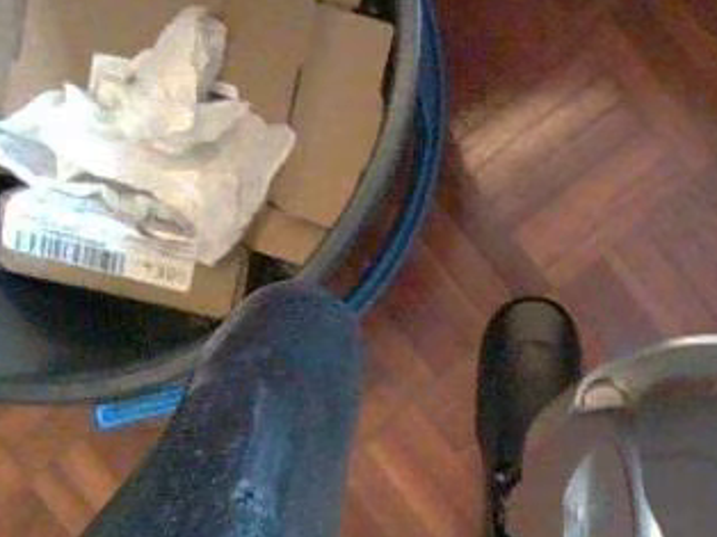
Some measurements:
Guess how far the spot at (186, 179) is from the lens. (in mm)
The spot at (186, 179) sits about 496 mm away.

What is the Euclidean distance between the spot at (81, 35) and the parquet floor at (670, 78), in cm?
Approximately 38 cm.

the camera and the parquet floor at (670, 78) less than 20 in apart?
no

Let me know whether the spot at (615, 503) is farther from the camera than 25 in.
no

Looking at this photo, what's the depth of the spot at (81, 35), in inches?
20 in.

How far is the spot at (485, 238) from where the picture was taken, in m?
Estimated at 0.63 m.

